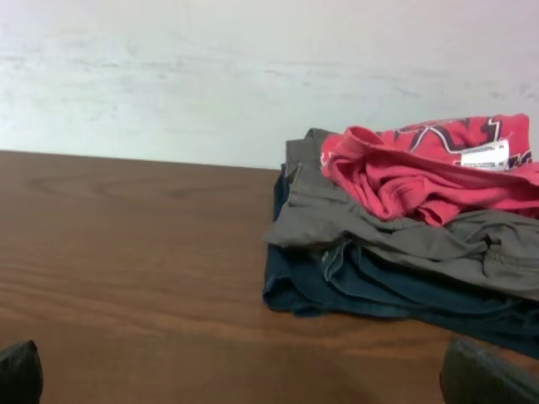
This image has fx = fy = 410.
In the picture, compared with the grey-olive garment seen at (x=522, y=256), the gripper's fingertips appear lower.
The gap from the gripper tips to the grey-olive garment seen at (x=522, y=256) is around 0.28 m.
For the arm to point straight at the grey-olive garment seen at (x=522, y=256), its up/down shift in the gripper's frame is 0.07 m down.
